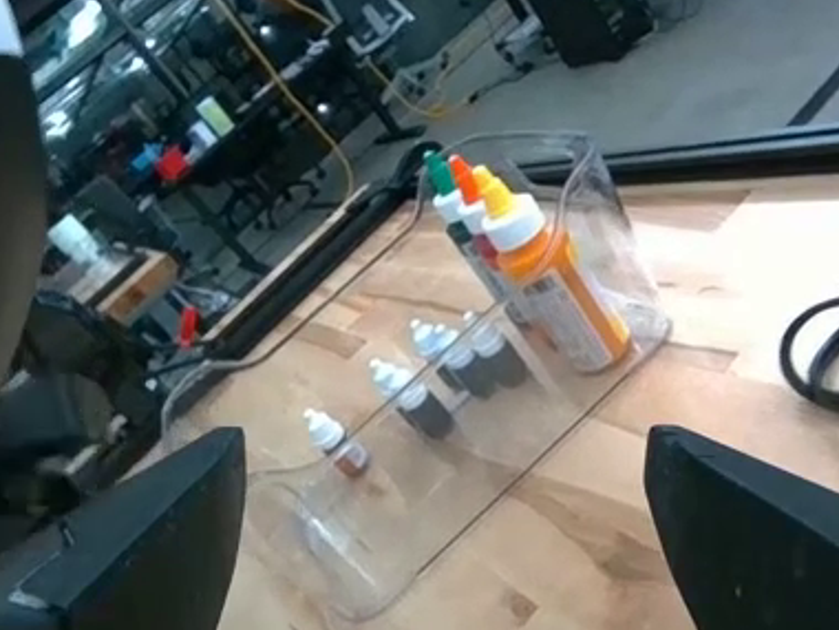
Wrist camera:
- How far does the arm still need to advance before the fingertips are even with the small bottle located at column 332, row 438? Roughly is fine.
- 0.29 meters
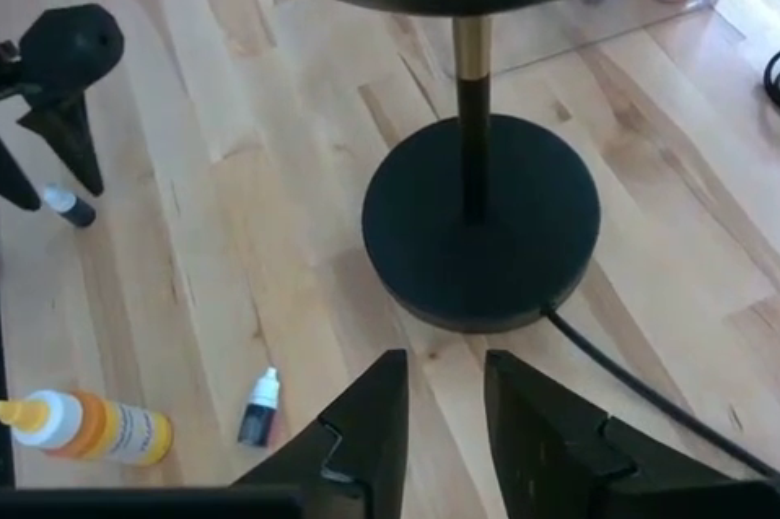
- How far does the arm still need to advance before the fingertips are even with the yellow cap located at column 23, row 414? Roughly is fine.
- 0.11 meters
